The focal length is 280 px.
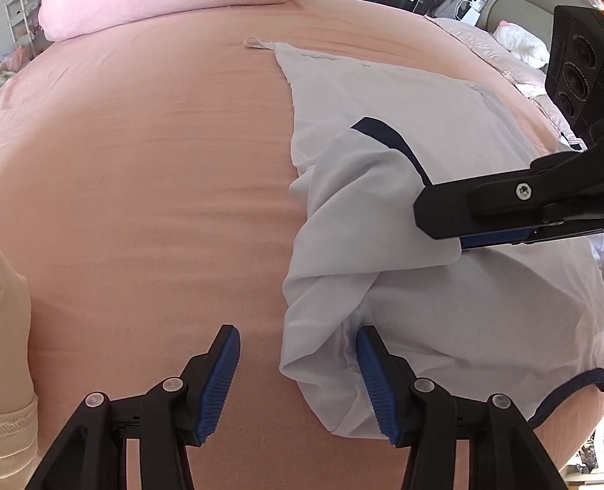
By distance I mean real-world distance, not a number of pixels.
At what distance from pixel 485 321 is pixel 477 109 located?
0.330 m

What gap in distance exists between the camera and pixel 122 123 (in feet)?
0.693

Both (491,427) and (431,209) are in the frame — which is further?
(431,209)

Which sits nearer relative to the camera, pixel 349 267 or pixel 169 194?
pixel 349 267

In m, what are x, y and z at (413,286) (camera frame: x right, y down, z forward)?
(0.051, 0.019, 0.120)

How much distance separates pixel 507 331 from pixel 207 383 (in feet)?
0.559

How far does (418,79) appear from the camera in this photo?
0.322m

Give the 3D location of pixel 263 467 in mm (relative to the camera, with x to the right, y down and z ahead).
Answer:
(-17, 100, 95)

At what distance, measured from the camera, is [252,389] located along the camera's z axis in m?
0.115

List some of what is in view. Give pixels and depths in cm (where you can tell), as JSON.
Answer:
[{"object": "pink bed", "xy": [143, 202], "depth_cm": 16.3}, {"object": "white shirt", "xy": [458, 239]}]

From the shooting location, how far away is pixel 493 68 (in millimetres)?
535

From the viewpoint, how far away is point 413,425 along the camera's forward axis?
61mm

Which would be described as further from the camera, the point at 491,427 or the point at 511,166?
the point at 511,166

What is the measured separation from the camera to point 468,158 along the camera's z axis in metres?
0.231

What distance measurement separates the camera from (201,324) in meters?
0.128

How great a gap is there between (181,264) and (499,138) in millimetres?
376

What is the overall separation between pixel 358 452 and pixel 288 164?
7.23 inches

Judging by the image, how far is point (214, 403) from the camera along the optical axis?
0.076 meters
